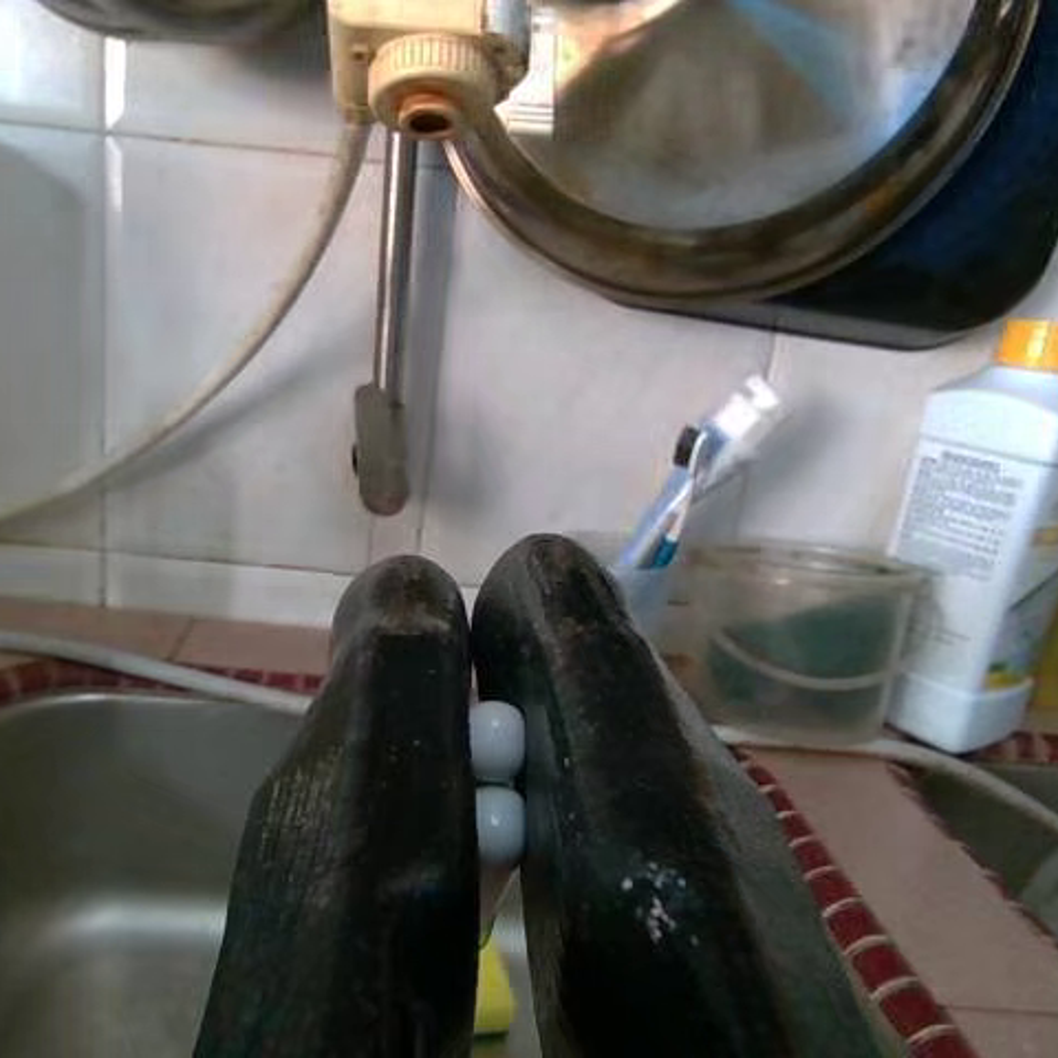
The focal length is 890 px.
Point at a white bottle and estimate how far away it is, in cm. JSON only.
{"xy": [1012, 446], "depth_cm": 43.7}
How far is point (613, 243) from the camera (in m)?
0.439
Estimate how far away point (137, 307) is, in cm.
49.6
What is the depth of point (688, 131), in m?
0.409
